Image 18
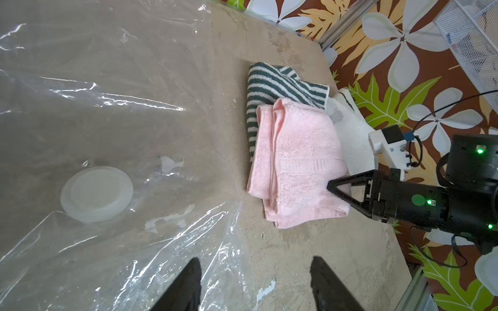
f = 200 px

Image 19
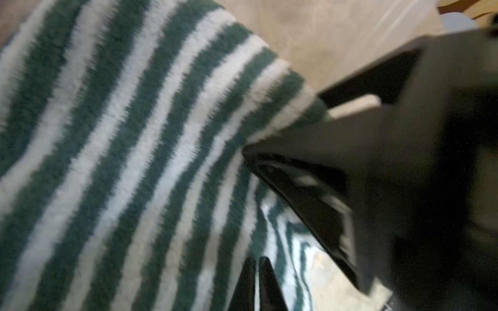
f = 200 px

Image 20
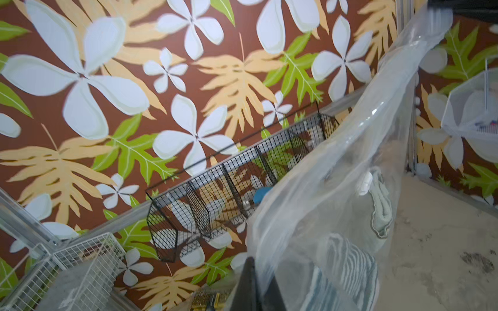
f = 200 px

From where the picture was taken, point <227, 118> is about 56.8 centimeters away.
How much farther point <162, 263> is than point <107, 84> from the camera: 20.9 centimeters.
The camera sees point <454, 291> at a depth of 44.3 centimeters.
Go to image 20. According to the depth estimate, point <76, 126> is 48.8 centimeters from the camera.
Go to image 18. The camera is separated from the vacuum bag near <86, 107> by 23.8 centimeters.
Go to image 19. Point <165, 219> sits 10.3 centimeters from the camera.
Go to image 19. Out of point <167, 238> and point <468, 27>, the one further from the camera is point <468, 27>.
